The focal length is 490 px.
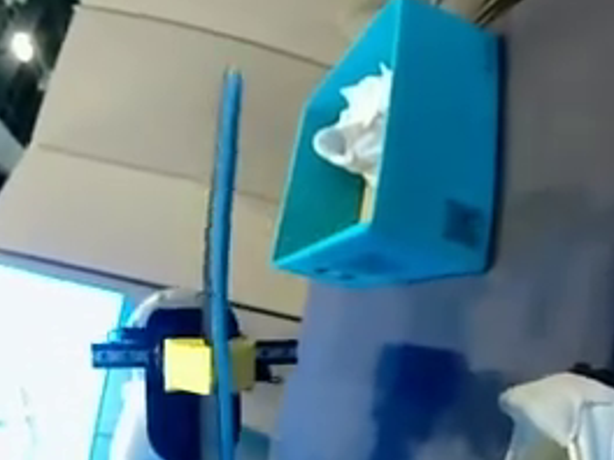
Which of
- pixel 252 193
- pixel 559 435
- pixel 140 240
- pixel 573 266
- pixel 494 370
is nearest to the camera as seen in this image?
pixel 559 435

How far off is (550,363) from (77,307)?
1796 mm

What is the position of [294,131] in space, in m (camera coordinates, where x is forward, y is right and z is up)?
(2.533, -0.059, 0.519)

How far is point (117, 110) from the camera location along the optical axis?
229.1cm

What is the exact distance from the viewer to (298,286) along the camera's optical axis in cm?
220.4

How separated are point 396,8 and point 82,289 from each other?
167.1 cm

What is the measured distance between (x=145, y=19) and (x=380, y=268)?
2285 mm

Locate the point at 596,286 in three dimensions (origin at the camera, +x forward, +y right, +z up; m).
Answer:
(0.339, 0.231, -0.035)

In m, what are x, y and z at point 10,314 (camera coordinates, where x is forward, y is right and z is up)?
(1.648, -1.158, -0.299)

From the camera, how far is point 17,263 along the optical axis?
173.7 centimetres

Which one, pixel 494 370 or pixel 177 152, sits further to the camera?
pixel 177 152

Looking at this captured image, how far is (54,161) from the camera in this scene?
2159 millimetres

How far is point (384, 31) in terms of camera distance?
1.935ft

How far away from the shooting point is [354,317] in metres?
0.765

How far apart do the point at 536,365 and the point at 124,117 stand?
2.320m

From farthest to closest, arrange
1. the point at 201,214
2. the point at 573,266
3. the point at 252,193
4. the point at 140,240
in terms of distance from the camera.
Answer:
the point at 252,193 > the point at 201,214 > the point at 140,240 > the point at 573,266

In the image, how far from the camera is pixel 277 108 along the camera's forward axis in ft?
8.237

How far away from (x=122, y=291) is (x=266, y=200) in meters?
0.908

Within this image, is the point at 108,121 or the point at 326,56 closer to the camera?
the point at 108,121

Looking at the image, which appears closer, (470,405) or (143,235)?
(470,405)

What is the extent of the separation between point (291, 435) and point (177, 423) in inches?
24.92

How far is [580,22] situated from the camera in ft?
1.359

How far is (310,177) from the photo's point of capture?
834 mm
